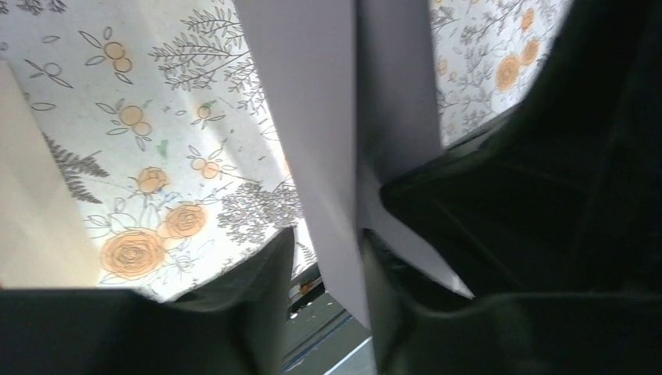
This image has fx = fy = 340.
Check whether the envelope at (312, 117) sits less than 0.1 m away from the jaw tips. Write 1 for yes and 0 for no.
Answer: 1
